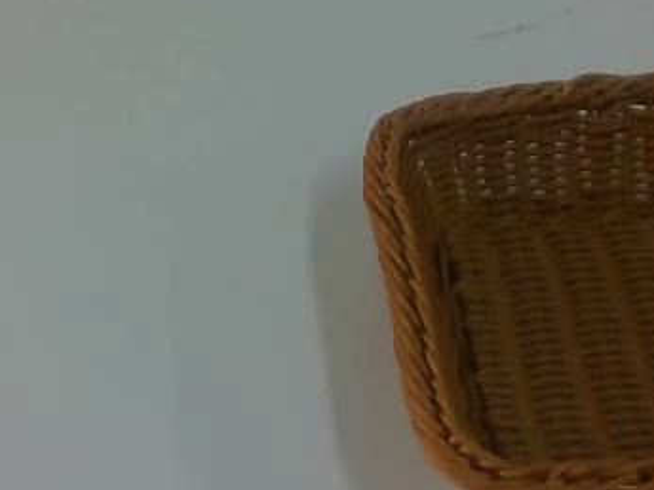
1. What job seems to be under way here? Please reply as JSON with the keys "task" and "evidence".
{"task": "unclear", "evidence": "only part of an empty-looking wicker basket on a pale surface is in view, with no action visible"}
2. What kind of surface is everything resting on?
It is a plain, smooth, pale grey or white surface with a few faint marks.
3. Distance of the point at (75, 12) from the lens in m? A rough figure will do. Tell me briefly.
About 0.67 m.
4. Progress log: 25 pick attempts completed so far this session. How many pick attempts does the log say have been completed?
The log says 25 pick attempts have been completed.
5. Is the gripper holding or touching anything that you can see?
Nothing visible; no gripper in view
